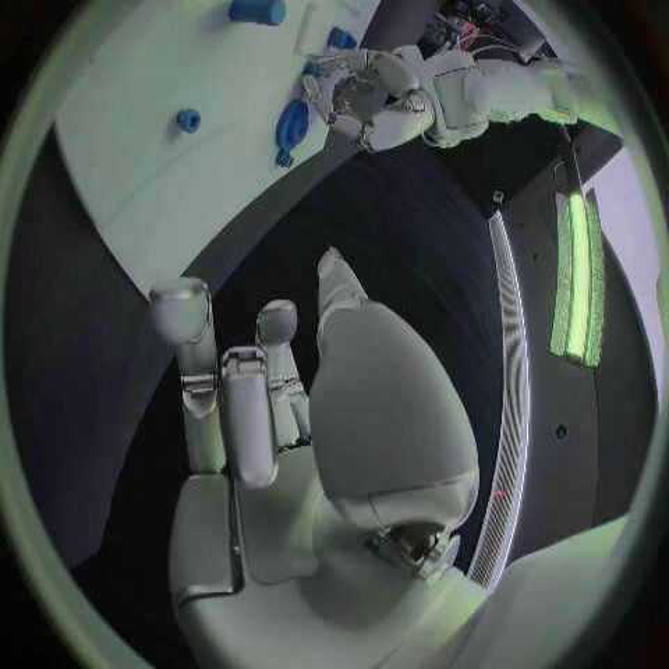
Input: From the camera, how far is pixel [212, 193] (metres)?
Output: 0.159 metres
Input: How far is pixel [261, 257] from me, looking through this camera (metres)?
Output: 0.355 metres
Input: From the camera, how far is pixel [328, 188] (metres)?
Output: 0.473 metres
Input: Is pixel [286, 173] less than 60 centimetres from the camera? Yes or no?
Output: Yes
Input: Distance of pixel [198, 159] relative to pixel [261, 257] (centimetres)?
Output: 24.0 centimetres
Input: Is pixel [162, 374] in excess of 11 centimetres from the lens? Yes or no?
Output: Yes
